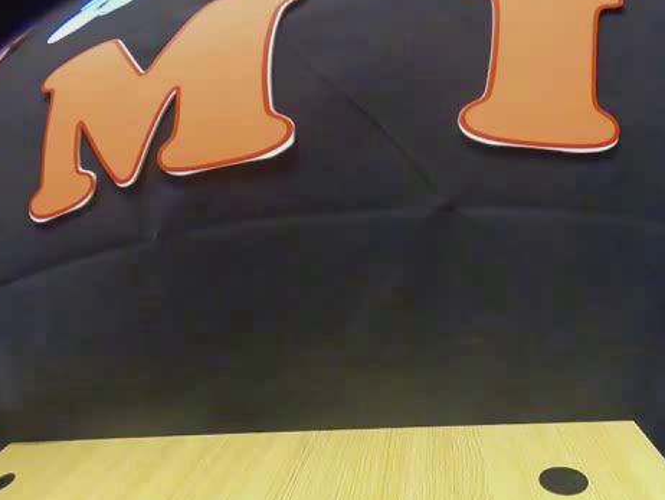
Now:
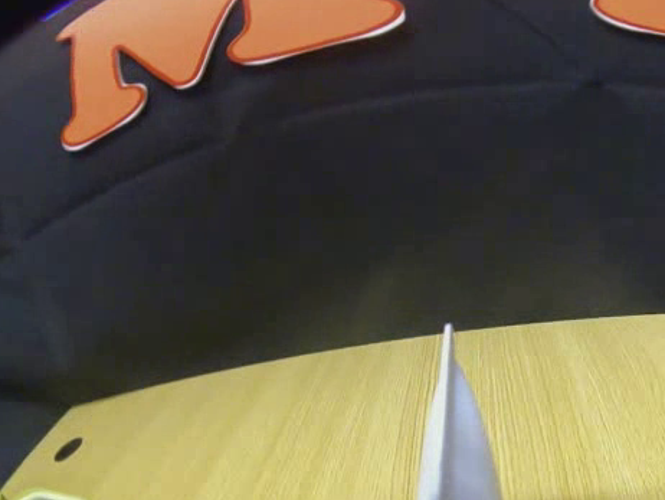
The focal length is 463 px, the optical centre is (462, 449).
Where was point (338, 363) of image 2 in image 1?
[228, 446]
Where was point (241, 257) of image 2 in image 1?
[157, 345]
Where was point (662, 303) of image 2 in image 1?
[515, 412]
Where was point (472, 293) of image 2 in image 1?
[346, 392]
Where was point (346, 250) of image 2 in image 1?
[238, 351]
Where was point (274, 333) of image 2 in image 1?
[179, 412]
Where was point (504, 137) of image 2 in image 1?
[371, 263]
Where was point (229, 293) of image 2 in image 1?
[146, 373]
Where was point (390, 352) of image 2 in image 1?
[270, 442]
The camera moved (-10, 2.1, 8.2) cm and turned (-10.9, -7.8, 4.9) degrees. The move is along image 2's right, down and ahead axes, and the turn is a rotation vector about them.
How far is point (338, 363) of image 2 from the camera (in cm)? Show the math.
Same point in image 1: (228, 446)
Lens distortion: too large to triangulate
Depth ≈ 53.9 cm
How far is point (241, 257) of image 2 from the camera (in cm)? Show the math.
Same point in image 1: (157, 345)
Lens distortion: too large to triangulate
Depth ≈ 41.8 cm
